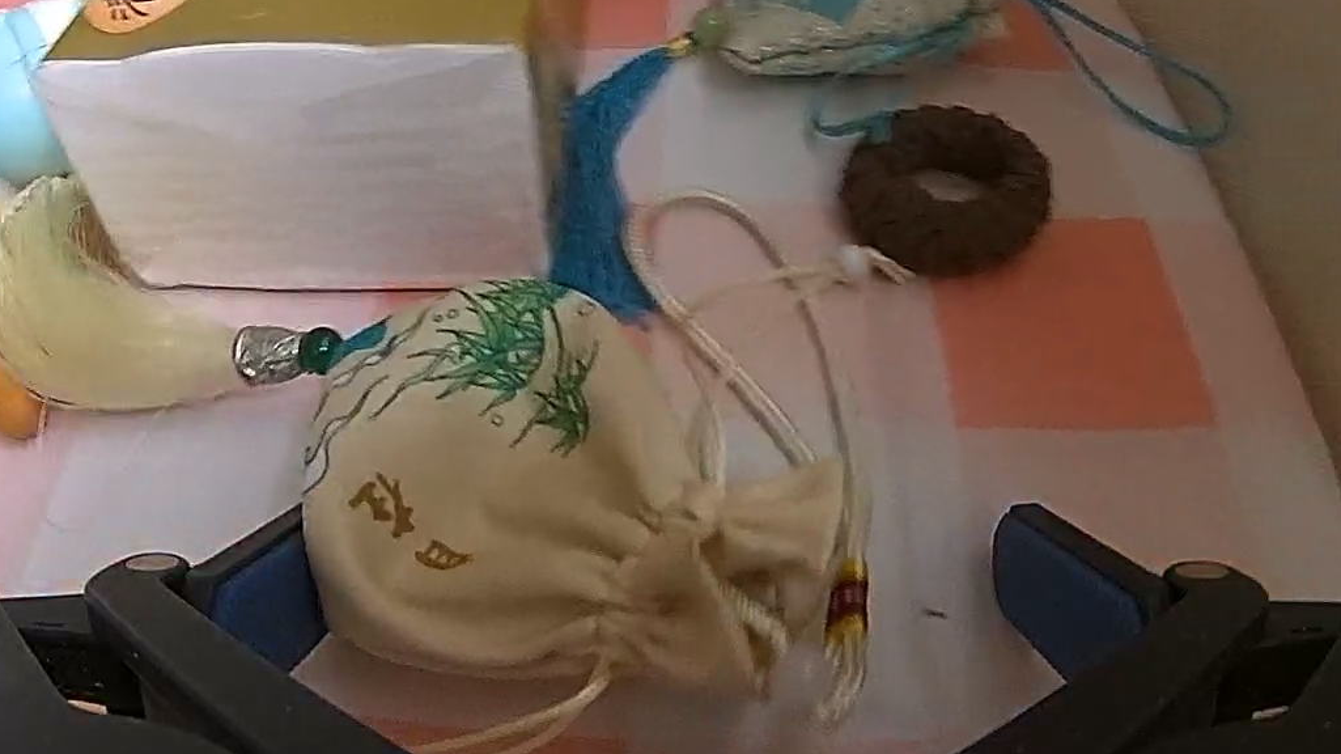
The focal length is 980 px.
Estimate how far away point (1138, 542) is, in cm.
15.3
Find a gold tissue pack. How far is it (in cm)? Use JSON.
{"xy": [323, 39], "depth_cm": 14.8}
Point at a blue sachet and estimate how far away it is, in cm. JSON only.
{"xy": [847, 13], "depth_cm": 22.0}
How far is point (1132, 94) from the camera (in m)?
0.24
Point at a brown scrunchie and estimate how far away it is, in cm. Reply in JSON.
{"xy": [946, 191], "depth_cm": 20.6}
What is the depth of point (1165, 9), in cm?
25.6
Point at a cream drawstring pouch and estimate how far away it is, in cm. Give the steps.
Pixel: (520, 484)
Edges: (303, 466), (844, 498)
Size in pixels = sqrt((844 - 303)^2 + (498 - 466)^2) = 542 px
Real size: about 6.9 cm
Depth = focal length * real size / size in pixels = 980 * 6.9 / 542 = 12.5 cm
